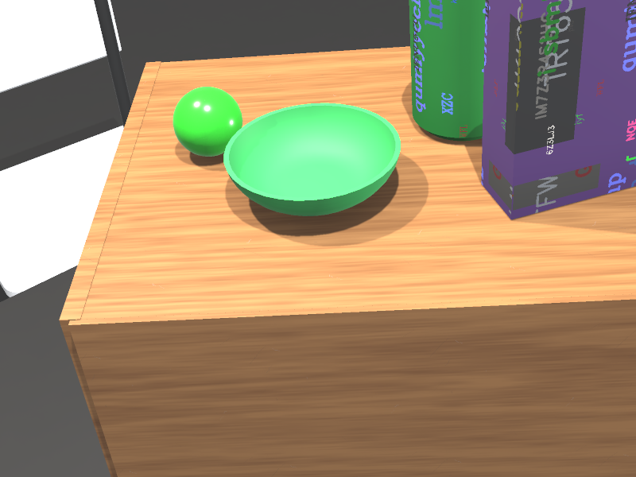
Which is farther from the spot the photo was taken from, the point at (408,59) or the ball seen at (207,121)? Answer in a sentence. The point at (408,59) is the farther one.
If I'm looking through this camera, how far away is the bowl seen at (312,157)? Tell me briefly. 59.7 cm or so.
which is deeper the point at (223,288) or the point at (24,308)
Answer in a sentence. The more distant is the point at (24,308).
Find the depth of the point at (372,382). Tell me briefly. Depth: 52.2 cm.
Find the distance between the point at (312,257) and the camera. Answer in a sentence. I'd say 52.8 cm.
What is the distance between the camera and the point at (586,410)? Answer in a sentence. The depth is 53.2 cm.
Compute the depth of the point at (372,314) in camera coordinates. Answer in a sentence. I'd say 49.2 cm.
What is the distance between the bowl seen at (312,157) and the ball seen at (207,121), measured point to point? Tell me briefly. Looks like 6.7 cm.
